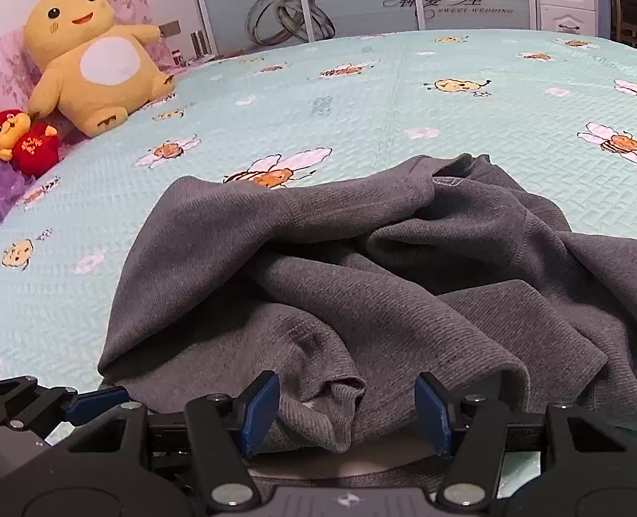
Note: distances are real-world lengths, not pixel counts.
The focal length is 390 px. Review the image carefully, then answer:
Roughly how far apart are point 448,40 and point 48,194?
118.9 cm

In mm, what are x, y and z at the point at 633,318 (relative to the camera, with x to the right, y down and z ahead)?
(189, 33, 180)

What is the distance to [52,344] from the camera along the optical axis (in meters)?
0.35

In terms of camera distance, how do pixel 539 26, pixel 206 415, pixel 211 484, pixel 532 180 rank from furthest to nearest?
pixel 539 26 → pixel 532 180 → pixel 206 415 → pixel 211 484

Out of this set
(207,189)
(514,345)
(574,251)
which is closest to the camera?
(514,345)

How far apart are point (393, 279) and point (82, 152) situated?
1.06 metres

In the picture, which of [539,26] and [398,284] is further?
[539,26]

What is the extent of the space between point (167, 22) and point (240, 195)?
227.1cm

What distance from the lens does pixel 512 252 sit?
25.0 centimetres

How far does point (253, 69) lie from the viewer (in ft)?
3.86

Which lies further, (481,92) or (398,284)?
(481,92)

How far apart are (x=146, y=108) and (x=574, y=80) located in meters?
1.23

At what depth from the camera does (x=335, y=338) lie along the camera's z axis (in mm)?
216

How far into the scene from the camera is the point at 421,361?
0.558 ft

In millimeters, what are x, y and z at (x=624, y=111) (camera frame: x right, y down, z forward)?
(542, -282, 520)

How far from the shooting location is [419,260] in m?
0.27

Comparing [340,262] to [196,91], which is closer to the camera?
[340,262]

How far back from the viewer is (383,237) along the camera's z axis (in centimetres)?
26.3

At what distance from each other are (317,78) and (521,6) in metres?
1.70

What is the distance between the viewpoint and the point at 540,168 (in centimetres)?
40.8

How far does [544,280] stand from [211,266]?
9.21 inches

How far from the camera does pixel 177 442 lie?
84 millimetres

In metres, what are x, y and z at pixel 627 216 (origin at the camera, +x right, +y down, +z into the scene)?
(0.313, -0.050, 0.312)
